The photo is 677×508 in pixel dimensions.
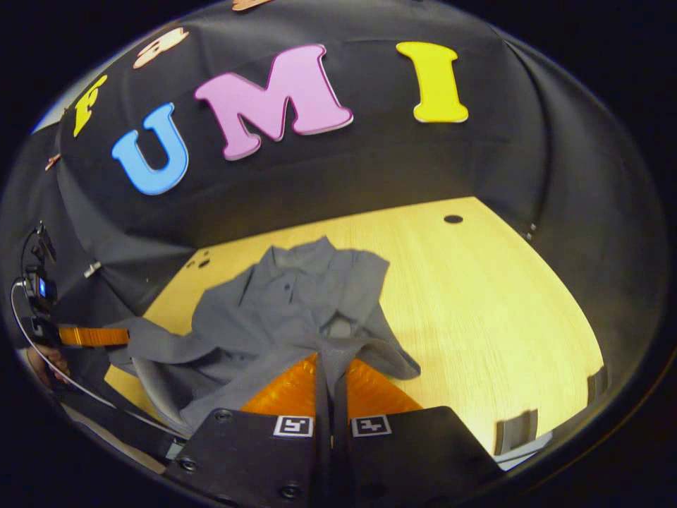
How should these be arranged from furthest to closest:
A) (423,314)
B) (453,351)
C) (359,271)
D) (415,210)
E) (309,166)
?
1. (415,210)
2. (309,166)
3. (359,271)
4. (423,314)
5. (453,351)

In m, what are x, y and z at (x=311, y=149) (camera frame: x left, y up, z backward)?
(0.067, 0.307, -0.523)

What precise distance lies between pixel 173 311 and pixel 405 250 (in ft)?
2.134

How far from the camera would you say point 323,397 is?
8.6cm

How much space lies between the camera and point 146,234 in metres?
0.658

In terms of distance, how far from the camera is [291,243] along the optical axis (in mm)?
666

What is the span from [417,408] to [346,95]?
60.2 centimetres

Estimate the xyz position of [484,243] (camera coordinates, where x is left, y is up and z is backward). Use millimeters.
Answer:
(-337, 29, -444)

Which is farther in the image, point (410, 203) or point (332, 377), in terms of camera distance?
point (410, 203)

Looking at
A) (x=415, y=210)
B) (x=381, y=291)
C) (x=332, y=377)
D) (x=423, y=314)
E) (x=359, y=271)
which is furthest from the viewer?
(x=415, y=210)

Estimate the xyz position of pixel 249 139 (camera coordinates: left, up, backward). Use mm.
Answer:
(220, 333, -475)

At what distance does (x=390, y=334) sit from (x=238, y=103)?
0.640 metres

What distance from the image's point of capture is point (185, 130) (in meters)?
0.419

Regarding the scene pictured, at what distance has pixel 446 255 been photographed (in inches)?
17.72

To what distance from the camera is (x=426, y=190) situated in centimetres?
64.1

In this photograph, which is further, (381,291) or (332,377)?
(381,291)

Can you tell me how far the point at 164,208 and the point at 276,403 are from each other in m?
0.813

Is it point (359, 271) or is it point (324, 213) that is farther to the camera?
point (324, 213)

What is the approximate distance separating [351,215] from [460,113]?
1.638 ft

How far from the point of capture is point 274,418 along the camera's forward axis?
6.0 cm

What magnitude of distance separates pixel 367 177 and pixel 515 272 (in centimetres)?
46.7

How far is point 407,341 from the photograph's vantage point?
299 millimetres

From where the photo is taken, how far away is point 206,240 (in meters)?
0.743
